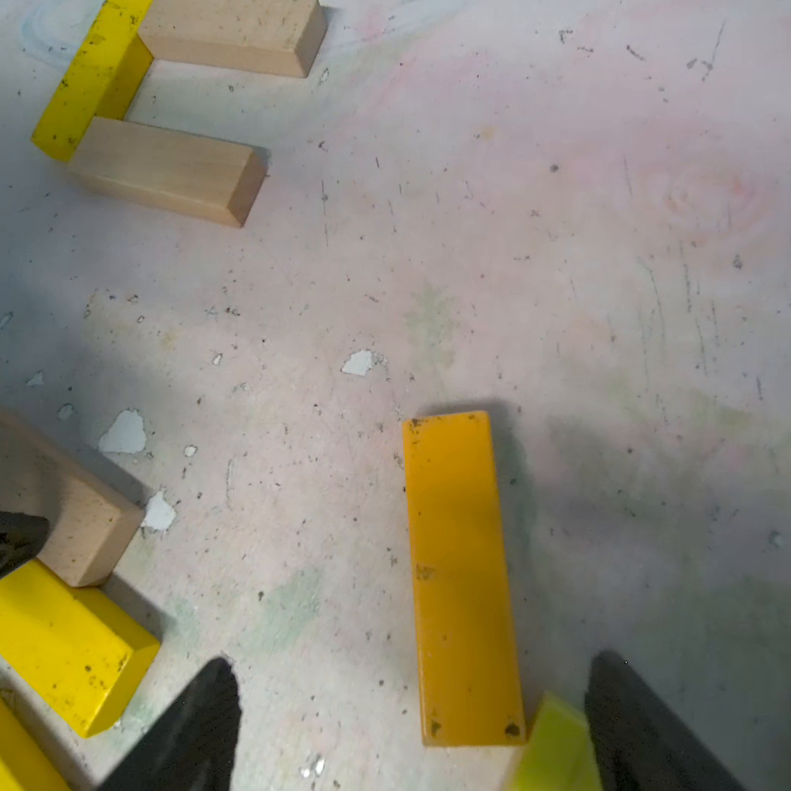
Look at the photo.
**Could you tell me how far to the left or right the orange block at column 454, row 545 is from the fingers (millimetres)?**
Laterally, the orange block at column 454, row 545 lies away from the gripper tips by 17 mm right.

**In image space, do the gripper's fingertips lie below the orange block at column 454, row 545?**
Yes.

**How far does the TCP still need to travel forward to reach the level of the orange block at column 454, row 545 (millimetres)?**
The forward offset of the orange block at column 454, row 545 from the gripper's fingertips along the approach axis is 58 mm.

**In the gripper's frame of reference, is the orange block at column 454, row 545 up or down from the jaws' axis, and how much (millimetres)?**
In the tool frame, the vertical correction needed to align with the orange block at column 454, row 545 is 24 mm down.

